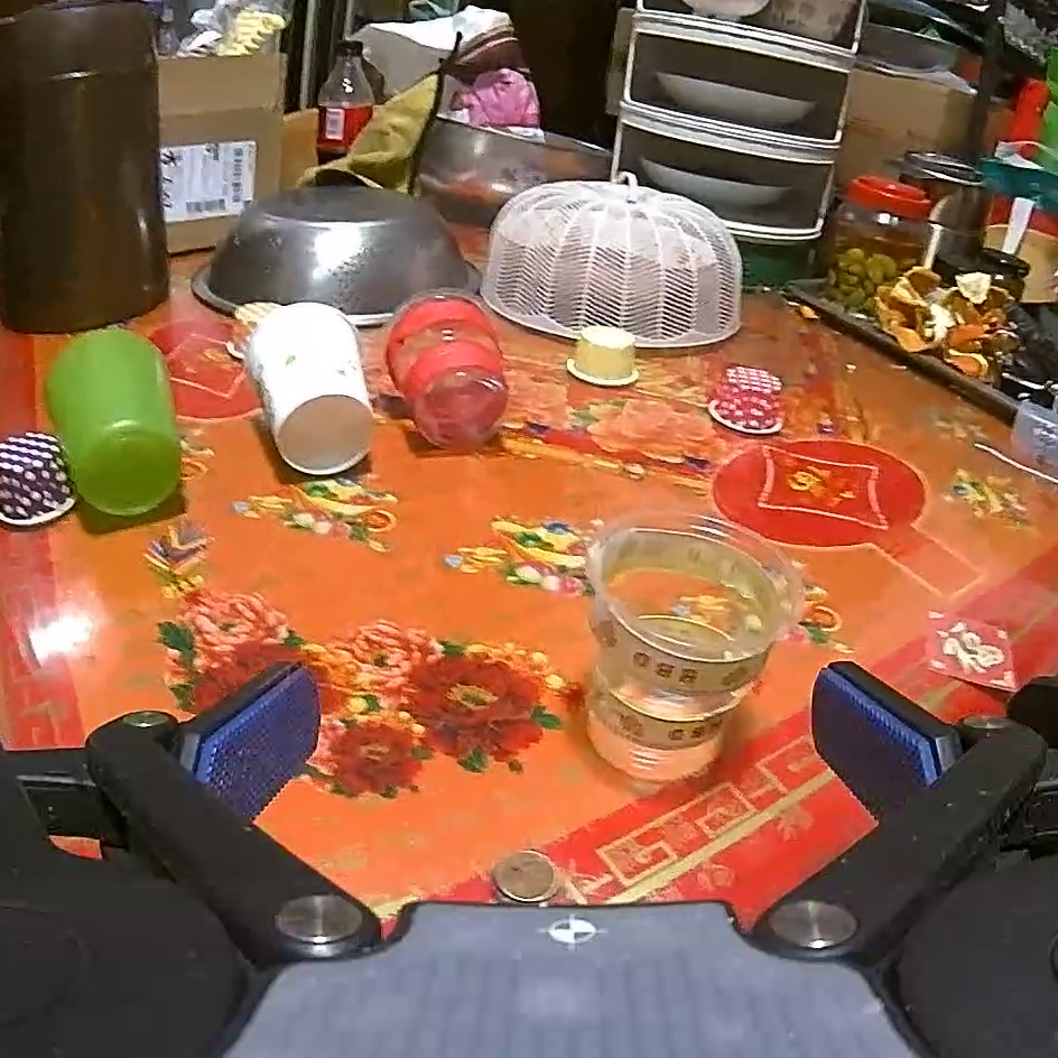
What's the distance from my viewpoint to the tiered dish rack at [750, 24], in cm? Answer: Roughly 69.6 centimetres.
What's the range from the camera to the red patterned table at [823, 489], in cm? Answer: Roughly 48.9 centimetres.
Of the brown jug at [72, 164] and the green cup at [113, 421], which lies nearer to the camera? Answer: The green cup.
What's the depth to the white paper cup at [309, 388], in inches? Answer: Roughly 15.7 inches.
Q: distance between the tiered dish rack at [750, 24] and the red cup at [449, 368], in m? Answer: Roughly 0.514 metres.
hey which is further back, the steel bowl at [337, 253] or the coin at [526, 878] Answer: The steel bowl.
